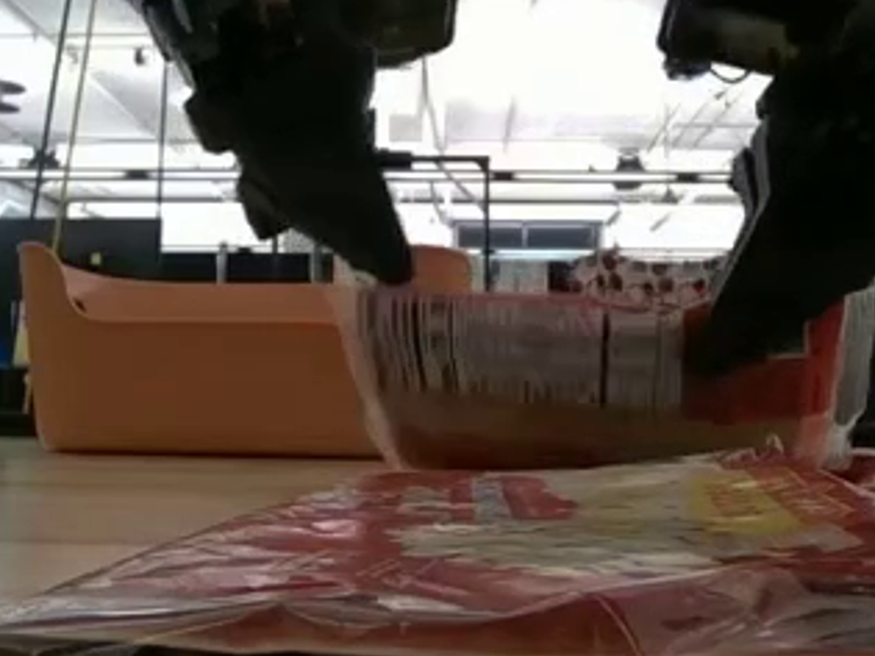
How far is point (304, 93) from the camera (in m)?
0.305
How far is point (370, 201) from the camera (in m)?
0.308
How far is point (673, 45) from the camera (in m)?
0.313
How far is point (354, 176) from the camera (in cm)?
30.7
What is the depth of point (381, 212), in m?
0.308
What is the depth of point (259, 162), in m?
0.308
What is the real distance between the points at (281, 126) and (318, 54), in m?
0.027
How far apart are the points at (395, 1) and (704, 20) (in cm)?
12.0
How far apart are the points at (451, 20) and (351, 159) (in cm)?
8.7
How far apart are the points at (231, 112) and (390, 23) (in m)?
0.092
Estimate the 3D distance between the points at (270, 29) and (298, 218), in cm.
6.8
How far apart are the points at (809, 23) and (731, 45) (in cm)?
3.0
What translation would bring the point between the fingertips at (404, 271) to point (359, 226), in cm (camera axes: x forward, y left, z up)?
-0.9, 1.5, 1.5
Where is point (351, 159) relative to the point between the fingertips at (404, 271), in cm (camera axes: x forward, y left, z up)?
-0.5, 1.8, 3.8
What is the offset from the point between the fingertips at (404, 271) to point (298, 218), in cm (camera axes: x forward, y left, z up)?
1.3, 3.9, 1.9
